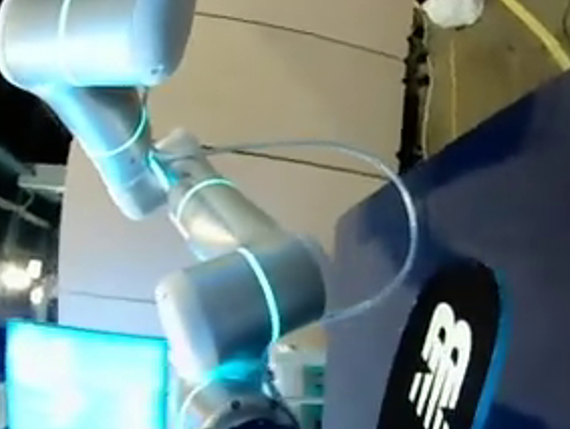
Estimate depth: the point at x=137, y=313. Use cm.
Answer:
208.6 centimetres.
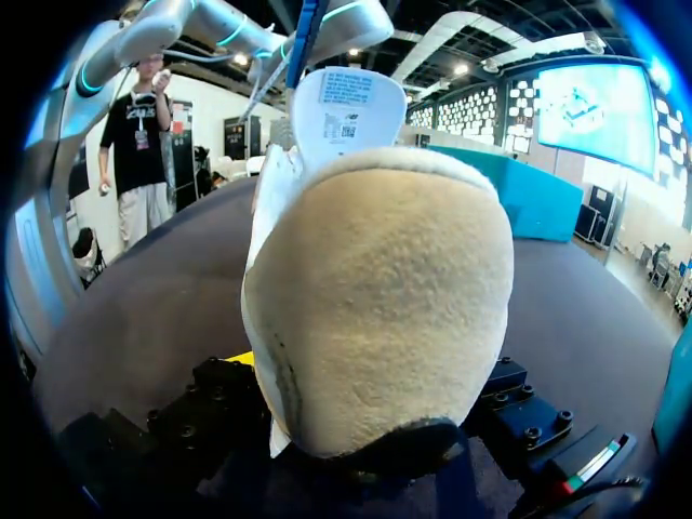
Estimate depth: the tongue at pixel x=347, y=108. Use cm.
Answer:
12.1 centimetres.
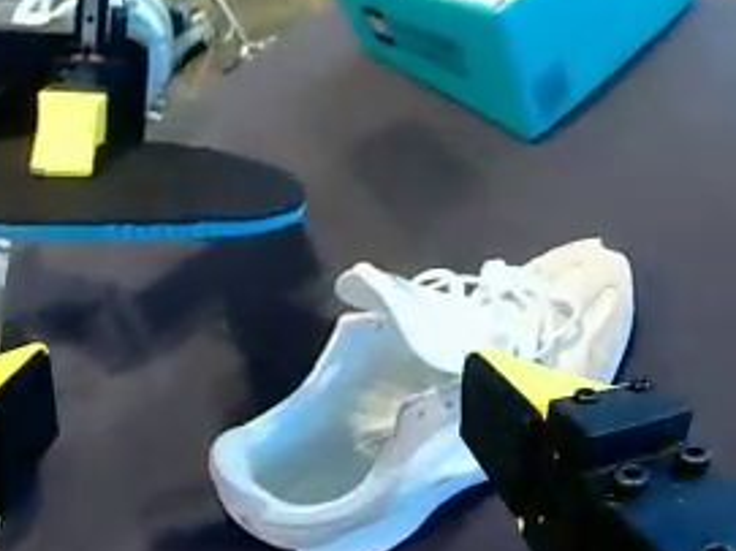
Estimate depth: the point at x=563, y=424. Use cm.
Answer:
8.1 centimetres.
